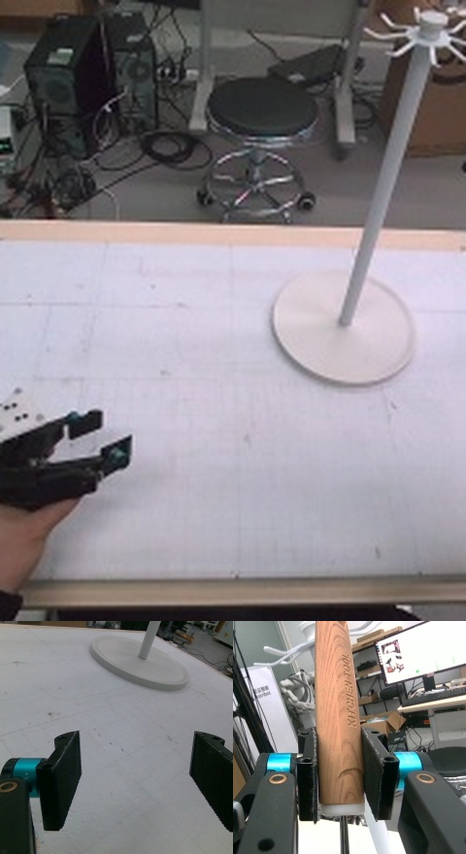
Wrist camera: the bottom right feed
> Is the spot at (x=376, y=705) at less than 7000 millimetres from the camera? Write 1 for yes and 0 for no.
1
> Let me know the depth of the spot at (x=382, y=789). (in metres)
0.079 metres from the camera.
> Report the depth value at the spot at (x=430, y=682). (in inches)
Maybe 62.3 inches.
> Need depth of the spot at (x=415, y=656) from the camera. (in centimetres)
I'd say 149.5 centimetres.
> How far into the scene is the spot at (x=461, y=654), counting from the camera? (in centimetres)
The depth is 138.1 centimetres.
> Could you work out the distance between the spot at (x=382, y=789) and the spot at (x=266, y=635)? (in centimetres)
~342.9 centimetres
